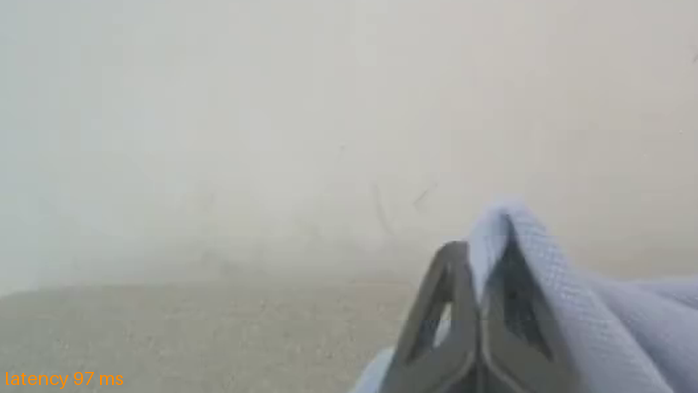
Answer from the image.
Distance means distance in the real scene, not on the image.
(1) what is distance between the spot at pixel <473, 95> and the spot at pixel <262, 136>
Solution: 16.2 cm
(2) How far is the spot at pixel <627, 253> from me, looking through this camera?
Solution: 53.2 cm
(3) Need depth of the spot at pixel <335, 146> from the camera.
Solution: 51.1 cm
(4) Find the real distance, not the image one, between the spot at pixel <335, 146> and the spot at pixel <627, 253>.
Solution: 26.3 cm
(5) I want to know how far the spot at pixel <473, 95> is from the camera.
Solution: 47.6 cm
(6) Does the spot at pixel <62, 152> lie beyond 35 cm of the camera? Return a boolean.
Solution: true
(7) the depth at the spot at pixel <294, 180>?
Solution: 53.0 cm
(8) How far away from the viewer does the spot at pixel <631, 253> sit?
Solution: 53.1 cm
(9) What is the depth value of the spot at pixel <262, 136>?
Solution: 51.7 cm
